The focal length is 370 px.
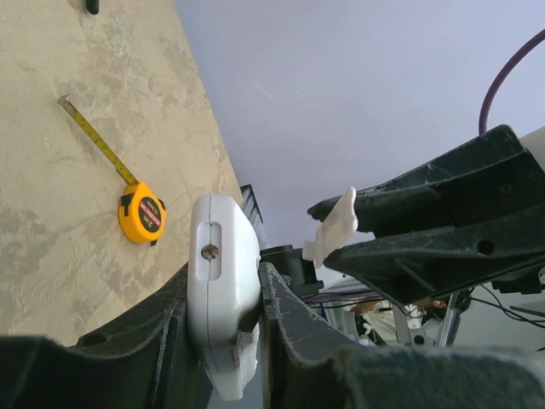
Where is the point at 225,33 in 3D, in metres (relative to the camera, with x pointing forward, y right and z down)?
(0.694, -0.091, -0.326)

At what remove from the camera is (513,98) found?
68.4 centimetres

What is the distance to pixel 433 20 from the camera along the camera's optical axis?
0.644m

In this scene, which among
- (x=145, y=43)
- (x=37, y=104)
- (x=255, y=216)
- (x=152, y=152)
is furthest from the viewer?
(x=255, y=216)

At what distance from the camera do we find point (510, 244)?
0.186m

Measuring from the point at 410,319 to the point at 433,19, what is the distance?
2.145 feet

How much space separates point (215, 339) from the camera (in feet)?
0.323

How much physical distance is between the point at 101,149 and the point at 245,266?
0.306m

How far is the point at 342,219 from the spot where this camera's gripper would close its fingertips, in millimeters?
60

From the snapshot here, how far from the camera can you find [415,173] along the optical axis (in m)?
0.210

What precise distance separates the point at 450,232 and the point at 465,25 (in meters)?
0.602

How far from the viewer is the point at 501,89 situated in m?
0.679

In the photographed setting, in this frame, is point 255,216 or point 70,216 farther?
point 255,216

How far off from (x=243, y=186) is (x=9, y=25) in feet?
1.865

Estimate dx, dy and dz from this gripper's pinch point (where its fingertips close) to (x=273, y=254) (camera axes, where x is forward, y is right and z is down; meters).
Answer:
(0.383, 0.017, 0.047)

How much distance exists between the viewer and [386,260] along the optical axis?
0.193 meters

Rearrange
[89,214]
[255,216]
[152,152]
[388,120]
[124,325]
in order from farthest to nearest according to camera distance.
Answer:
1. [255,216]
2. [388,120]
3. [152,152]
4. [89,214]
5. [124,325]

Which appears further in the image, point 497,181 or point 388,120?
point 388,120

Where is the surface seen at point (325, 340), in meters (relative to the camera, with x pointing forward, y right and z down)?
(0.074, 0.011, 0.027)

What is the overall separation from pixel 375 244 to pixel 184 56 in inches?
21.96

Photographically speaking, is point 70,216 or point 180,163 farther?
point 180,163

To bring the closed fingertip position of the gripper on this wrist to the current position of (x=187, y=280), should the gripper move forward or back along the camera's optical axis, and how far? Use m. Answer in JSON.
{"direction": "back", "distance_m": 0.042}

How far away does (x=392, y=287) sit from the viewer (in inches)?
8.73

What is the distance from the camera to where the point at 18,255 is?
0.827 ft

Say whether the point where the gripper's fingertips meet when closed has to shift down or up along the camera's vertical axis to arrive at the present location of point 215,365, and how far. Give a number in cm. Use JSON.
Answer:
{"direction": "down", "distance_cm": 2.3}

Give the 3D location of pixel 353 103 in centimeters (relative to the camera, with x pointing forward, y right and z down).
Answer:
(71.9, 15.6, -19.5)

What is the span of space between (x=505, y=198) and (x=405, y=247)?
70mm
